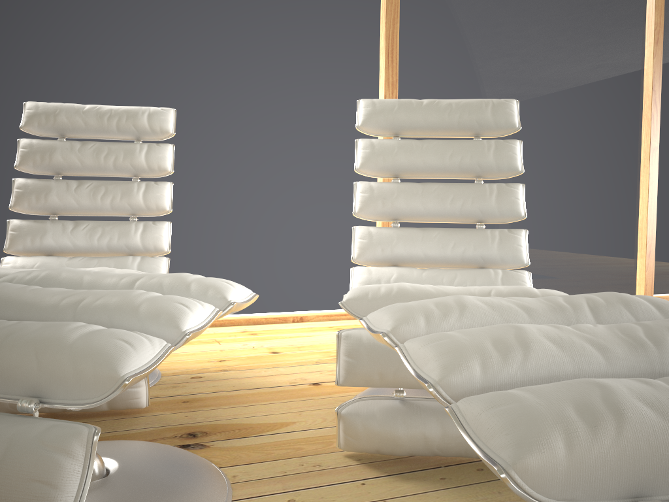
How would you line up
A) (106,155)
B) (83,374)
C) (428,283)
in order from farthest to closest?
(106,155) > (428,283) > (83,374)

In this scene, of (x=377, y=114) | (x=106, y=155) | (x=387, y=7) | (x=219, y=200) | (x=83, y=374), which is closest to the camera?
(x=83, y=374)

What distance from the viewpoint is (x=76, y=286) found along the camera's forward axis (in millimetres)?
1155

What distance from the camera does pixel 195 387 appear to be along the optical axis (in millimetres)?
1843

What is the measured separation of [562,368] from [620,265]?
3377 millimetres

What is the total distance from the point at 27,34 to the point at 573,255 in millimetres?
3144

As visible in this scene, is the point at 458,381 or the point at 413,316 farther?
the point at 413,316

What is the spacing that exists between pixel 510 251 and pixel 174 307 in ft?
3.93

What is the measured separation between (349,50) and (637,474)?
8.95 feet

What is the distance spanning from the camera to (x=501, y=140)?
195 centimetres

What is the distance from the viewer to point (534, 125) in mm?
3417

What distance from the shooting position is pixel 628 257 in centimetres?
372

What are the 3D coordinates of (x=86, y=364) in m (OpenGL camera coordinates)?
(-0.33, -0.17, -0.77)

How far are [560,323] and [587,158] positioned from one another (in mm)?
3006

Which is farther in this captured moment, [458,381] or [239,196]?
[239,196]

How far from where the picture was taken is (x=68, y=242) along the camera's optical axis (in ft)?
6.74

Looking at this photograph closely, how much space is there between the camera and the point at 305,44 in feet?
9.54

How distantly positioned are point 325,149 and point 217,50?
71 cm

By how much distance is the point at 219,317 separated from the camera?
1065 mm

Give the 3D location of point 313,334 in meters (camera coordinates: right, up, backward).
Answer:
(-0.09, -0.46, -2.64)

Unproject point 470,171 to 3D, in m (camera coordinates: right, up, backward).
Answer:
(0.46, 0.21, -1.95)

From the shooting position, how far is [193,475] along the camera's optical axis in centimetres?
114

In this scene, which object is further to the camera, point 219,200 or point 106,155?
point 219,200
